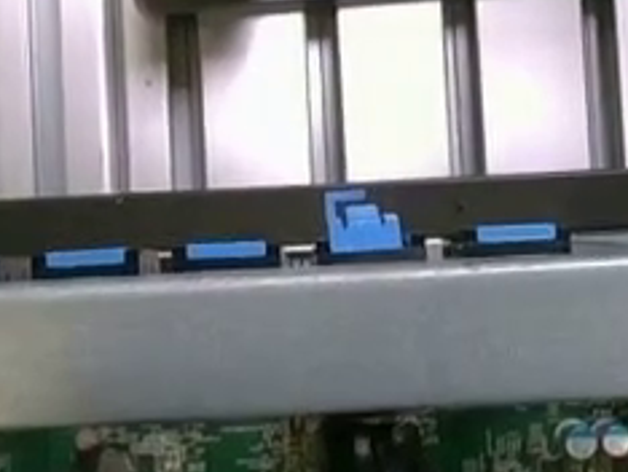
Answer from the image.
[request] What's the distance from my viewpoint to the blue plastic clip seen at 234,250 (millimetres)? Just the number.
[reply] 146
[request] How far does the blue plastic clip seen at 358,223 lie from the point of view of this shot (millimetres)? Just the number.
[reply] 159
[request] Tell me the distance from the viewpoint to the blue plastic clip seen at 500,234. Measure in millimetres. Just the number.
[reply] 147
